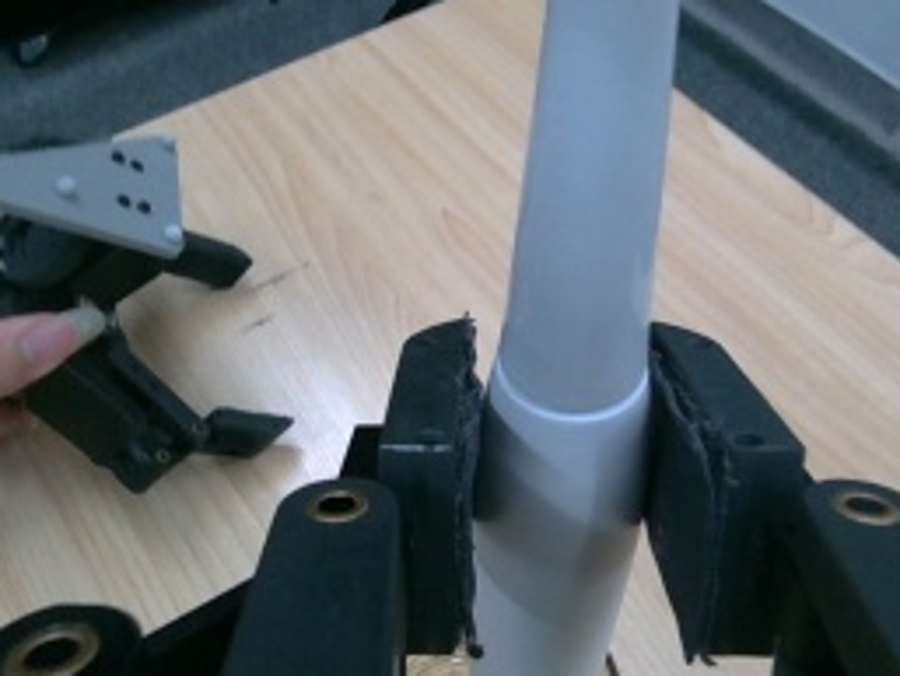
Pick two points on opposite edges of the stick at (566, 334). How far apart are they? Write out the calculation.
True span ≈ 1.6 cm
Edges: (507, 329), (646, 342)
Span in pixels = √((646 - 507)² + (342 - 329)²) = 140 px
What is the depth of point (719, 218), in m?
0.426
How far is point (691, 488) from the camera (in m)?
0.080
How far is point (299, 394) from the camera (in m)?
0.357
